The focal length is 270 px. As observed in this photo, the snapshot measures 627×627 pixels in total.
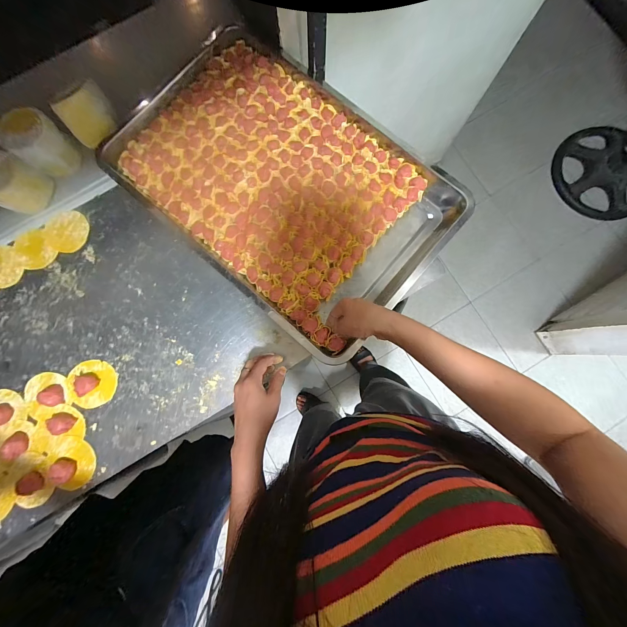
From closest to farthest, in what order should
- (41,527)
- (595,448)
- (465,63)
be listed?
(595,448), (41,527), (465,63)

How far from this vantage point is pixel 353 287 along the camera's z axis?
19.60 inches

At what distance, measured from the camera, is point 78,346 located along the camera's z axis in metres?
0.496

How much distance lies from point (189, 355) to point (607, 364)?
69.23 inches

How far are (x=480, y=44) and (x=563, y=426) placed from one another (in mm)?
1055

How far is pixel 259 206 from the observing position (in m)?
0.490

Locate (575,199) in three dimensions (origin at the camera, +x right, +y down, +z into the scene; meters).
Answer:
(1.337, -0.580, 1.375)

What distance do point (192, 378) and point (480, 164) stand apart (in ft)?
5.676

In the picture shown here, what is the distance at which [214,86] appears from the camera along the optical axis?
20.21 inches

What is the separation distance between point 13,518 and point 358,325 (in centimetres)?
66.5

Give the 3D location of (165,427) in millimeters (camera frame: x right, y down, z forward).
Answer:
(-258, 200, 470)

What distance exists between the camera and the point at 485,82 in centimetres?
93.8

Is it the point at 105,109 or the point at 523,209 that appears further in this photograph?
the point at 523,209

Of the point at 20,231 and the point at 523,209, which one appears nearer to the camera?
the point at 20,231

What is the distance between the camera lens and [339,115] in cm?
50.4

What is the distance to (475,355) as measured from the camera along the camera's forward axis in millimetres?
308

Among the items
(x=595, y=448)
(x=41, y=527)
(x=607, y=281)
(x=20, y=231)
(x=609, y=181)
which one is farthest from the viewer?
(x=609, y=181)

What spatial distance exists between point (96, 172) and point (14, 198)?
5.53 inches

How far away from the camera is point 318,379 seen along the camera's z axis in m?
1.257

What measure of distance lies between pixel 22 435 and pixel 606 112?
2363mm

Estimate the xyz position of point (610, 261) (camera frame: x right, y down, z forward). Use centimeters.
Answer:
(150.2, -26.0, 136.0)

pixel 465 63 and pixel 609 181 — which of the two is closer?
pixel 465 63

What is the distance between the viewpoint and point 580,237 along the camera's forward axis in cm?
128.4
